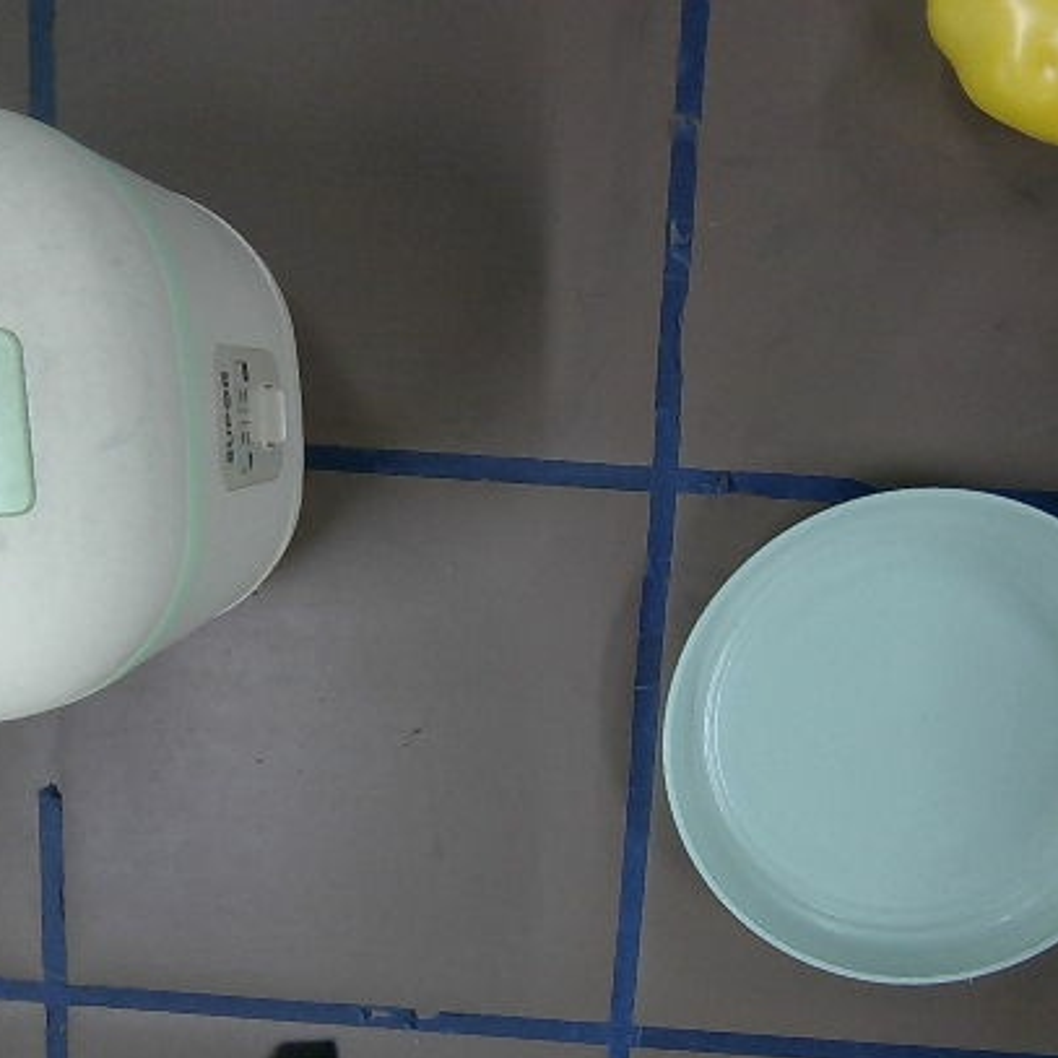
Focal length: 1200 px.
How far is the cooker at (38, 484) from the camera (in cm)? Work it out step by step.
Actual size: about 15.0 cm
Edge pixels: (38, 123), (38, 710)
Size in pixels = 710 - 123 = 587 px
Distance from the camera = focal length * actual size / size in pixels = 1200 * 15.0 / 587 = 30.7 cm
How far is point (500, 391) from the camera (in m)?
0.47
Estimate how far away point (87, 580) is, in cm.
30.5
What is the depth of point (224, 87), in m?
0.45
